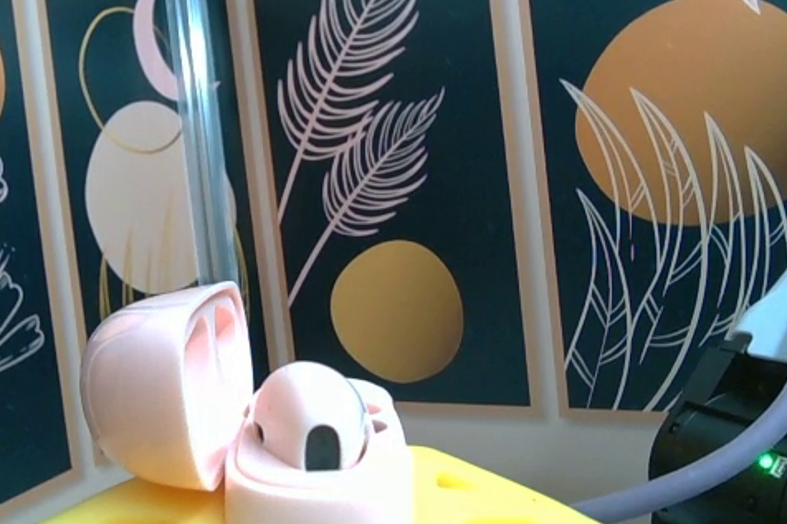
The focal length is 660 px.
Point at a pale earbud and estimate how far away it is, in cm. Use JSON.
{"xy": [308, 414], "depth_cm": 6.8}
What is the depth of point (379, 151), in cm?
81.2
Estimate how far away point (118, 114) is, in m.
0.806
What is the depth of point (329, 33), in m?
0.827
